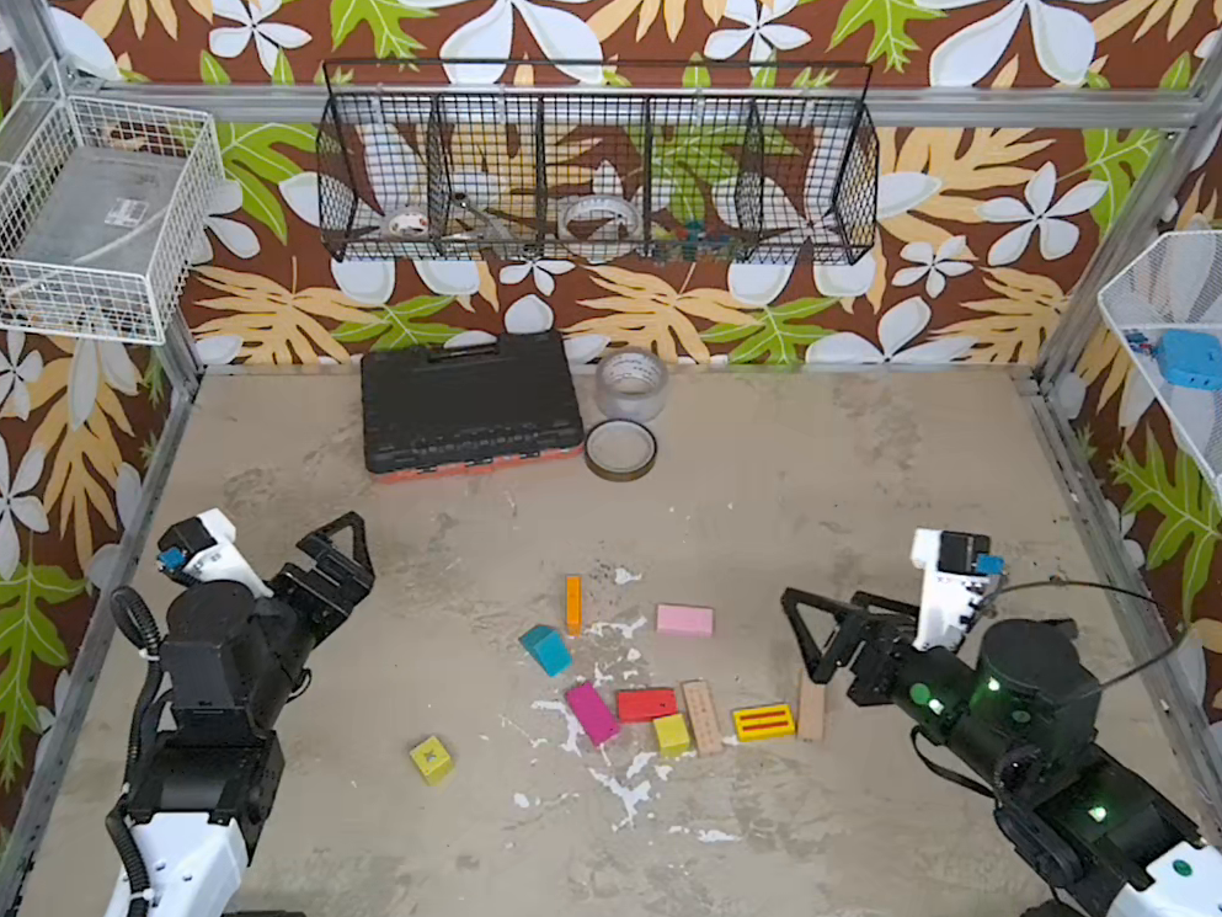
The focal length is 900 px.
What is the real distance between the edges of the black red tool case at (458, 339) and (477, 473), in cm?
21.5
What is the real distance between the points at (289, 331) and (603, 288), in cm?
42.9
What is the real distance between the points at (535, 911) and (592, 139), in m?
0.769
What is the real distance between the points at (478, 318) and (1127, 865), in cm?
91.5
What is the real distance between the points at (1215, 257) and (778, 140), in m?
0.479
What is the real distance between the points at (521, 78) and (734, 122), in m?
0.229
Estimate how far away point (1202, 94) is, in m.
0.937
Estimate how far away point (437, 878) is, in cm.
82.8
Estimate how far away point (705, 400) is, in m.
1.207
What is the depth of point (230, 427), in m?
1.174
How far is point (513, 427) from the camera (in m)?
1.091
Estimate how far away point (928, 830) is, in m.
0.855
